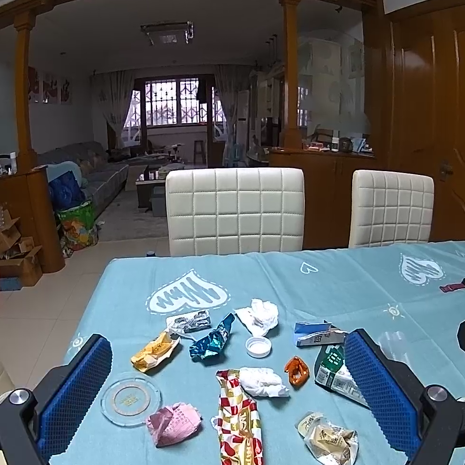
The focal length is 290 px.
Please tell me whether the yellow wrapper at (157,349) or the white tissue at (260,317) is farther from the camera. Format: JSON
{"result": "white tissue"}

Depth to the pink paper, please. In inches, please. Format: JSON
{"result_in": 10.7}

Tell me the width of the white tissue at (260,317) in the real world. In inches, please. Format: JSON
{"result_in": 2.5}

